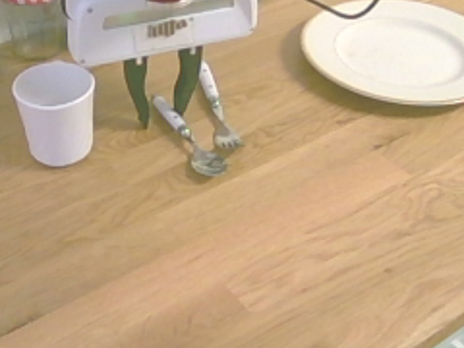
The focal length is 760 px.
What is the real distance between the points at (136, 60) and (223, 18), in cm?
10.1
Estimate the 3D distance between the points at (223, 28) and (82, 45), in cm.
15.3
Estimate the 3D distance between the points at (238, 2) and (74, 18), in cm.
17.3
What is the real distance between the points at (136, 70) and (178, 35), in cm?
5.8
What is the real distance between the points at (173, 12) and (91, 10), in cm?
8.7
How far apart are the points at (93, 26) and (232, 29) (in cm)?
15.4
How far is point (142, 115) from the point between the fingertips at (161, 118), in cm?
3.5
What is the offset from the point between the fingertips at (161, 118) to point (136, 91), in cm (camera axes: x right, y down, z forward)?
-2.7, -2.8, -4.8
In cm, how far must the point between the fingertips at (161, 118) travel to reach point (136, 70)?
8.5
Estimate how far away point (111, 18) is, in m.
0.742
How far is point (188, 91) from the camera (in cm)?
83.5
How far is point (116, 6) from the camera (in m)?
0.734
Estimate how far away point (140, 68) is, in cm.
79.4
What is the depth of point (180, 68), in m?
0.824
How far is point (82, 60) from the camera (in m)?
0.755
